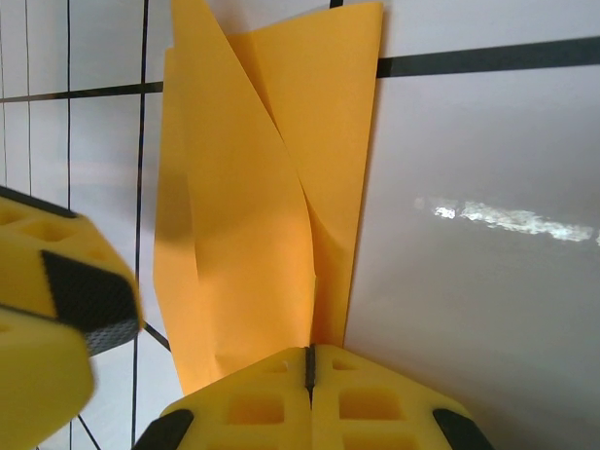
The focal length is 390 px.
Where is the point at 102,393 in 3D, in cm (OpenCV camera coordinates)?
(-11.1, 9.5, 21.4)

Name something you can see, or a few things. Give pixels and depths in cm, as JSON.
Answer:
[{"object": "paper", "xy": [255, 184], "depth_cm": 10.3}]

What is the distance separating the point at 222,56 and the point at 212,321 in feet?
0.25

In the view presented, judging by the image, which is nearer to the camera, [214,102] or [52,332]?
[52,332]

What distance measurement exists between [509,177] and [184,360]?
124 millimetres

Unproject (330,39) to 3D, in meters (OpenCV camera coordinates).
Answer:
(0.007, -0.042, 0.087)

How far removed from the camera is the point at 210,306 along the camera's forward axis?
118mm

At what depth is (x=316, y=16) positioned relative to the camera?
0.09 metres

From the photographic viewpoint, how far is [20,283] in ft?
0.28

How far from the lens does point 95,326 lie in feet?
0.29

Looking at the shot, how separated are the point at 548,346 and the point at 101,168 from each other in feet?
0.65

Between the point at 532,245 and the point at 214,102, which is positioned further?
the point at 214,102

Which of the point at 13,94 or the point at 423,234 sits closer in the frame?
the point at 423,234

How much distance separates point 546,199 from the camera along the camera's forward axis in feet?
0.20

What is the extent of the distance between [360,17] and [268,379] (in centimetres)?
7.6

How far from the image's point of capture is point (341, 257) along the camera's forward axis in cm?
8.9

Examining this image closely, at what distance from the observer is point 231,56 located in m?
0.10

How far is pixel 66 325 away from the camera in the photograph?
2.64 inches
